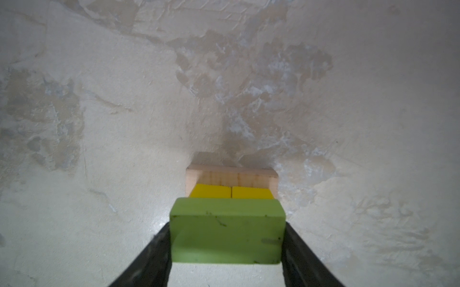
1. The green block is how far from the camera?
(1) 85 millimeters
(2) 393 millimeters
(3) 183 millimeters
(1) 85 millimeters
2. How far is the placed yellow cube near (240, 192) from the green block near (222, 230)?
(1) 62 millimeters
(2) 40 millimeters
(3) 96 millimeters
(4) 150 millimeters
(2) 40 millimeters
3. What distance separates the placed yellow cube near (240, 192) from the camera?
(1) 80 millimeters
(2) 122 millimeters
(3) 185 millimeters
(2) 122 millimeters
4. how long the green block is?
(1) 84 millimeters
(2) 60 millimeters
(2) 60 millimeters
